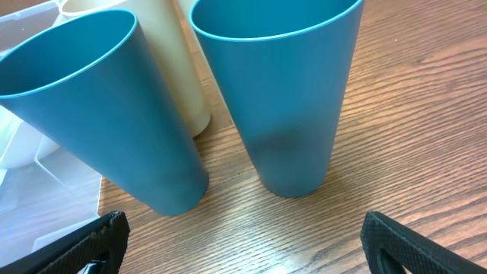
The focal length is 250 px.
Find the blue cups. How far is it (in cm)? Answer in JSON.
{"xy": [99, 114], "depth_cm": 13.4}
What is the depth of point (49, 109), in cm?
12.2
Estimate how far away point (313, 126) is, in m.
0.150
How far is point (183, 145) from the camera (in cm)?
20.3
